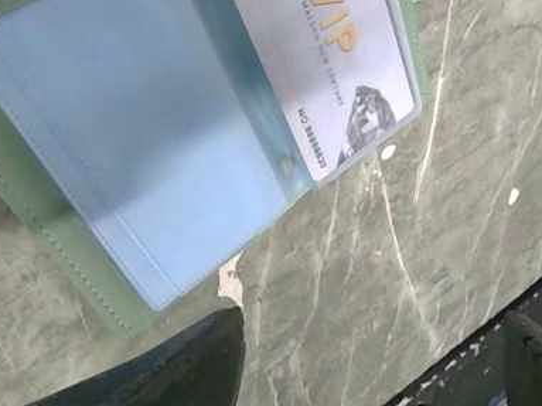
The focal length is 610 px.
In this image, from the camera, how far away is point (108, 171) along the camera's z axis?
7.37 inches

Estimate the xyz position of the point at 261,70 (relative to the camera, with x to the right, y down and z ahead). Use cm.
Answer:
(-0.2, -4.3, 20.5)

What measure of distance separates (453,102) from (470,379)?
0.579 ft

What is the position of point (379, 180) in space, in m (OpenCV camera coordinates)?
(0.048, -0.010, 0.264)

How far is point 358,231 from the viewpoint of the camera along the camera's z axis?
0.870 ft

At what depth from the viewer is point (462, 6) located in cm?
26.4

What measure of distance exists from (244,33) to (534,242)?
0.239 m

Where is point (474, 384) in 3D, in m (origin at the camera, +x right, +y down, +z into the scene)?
(0.126, 0.112, 0.357)

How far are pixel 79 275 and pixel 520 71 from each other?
0.227m

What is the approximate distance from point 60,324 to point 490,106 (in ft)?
0.698

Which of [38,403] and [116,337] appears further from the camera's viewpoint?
[116,337]

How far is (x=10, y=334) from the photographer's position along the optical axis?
0.196m

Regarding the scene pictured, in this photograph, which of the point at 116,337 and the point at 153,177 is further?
the point at 116,337

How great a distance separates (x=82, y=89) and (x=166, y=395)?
10.2 centimetres

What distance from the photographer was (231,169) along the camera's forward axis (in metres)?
0.210

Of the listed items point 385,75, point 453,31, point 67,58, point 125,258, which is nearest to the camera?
point 67,58

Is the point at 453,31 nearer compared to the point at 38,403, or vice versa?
the point at 38,403

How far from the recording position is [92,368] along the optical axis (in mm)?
214

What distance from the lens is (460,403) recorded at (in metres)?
0.353

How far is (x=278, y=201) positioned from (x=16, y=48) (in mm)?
93

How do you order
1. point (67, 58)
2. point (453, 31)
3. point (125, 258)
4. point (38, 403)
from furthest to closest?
point (453, 31) → point (125, 258) → point (67, 58) → point (38, 403)

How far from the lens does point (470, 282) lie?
326 mm

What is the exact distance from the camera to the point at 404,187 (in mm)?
274
